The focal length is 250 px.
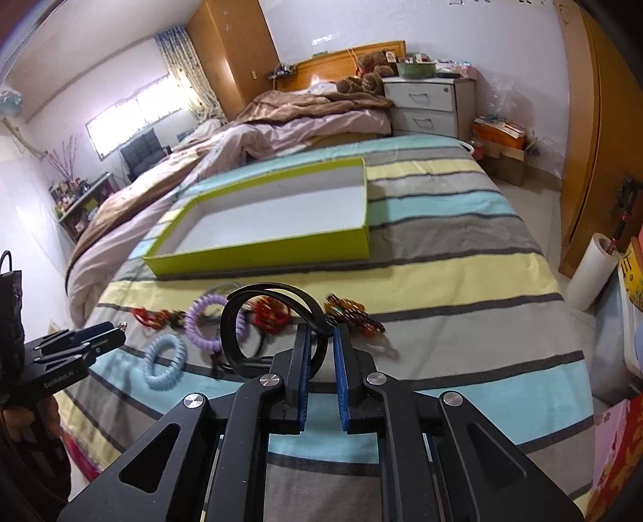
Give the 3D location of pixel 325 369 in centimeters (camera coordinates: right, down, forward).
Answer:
(0.4, 6.4, 14.9)

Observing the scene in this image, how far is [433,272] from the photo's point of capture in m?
0.179

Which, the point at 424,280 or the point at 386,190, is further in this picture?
the point at 386,190

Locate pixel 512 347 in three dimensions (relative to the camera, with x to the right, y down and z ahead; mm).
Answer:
(124, 50, 118)

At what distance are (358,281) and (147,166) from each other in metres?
2.807

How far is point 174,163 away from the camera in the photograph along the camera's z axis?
1265mm

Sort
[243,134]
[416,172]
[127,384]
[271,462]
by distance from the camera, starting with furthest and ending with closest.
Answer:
[243,134]
[416,172]
[127,384]
[271,462]

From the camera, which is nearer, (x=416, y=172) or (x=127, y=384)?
(x=127, y=384)

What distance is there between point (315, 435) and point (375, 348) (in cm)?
6.6

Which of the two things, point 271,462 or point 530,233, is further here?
point 530,233

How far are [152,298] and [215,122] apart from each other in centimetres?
278.1

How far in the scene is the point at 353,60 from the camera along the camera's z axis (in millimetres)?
1323

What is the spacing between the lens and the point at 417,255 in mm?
196

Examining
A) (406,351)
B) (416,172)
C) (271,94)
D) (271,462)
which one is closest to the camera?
(271,462)

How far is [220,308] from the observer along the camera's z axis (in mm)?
210

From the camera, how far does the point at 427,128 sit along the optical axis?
40.11 inches

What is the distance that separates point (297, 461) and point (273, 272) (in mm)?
161

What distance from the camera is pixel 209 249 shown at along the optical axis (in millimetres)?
222

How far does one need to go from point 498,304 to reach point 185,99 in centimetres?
329.3

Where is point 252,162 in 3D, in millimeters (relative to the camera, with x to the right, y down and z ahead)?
(-261, -421, 878)

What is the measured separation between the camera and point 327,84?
149.7 centimetres

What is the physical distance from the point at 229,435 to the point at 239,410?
1.0 centimetres

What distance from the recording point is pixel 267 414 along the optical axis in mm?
64
